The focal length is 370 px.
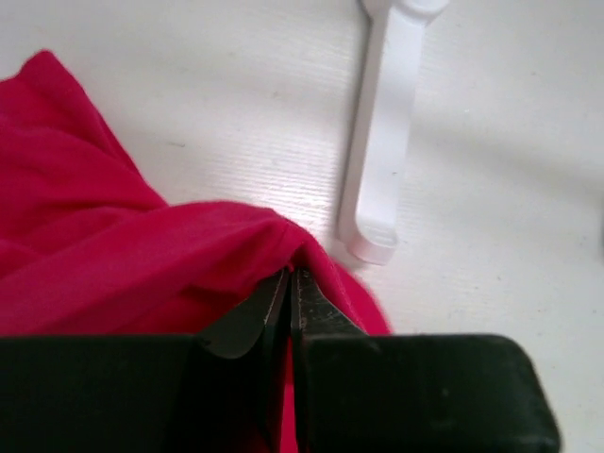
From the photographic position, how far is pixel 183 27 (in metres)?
0.213

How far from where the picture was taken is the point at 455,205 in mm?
261

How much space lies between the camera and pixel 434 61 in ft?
0.871

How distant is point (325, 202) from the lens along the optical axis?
23.1cm

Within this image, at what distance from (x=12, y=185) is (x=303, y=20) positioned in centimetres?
18.9

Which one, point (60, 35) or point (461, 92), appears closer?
point (60, 35)

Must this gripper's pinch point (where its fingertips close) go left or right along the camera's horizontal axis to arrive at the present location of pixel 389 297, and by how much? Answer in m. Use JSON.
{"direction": "right", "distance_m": 0.061}

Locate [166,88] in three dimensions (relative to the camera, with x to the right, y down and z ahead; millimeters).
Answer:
(-78, -81, 208)

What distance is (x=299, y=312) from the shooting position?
9.3 cm

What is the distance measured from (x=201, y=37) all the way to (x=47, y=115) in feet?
0.311

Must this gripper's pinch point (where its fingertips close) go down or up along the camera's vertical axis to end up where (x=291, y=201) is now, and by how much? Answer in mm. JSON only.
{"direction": "up", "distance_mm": 35}

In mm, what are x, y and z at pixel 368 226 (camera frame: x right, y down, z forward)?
(37, -3, 216)

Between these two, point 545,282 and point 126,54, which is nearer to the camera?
point 126,54

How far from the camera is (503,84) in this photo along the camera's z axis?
0.283 m

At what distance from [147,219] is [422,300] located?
17.8 centimetres

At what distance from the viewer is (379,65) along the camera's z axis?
0.746ft

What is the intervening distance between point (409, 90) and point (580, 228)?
0.191 metres

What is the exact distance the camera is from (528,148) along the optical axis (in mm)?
286

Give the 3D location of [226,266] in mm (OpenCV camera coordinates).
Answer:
(-35, 15, 164)

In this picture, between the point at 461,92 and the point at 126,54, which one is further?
the point at 461,92

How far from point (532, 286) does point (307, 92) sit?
219mm

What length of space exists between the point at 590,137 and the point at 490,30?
0.411 feet

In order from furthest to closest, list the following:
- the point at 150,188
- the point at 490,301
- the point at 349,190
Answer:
the point at 490,301 > the point at 349,190 > the point at 150,188

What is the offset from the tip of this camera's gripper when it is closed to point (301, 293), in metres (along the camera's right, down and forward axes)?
(0.005, 0.002, -0.041)

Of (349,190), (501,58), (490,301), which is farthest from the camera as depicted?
(501,58)

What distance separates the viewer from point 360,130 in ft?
0.751

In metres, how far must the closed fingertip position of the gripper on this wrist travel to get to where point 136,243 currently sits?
0.070
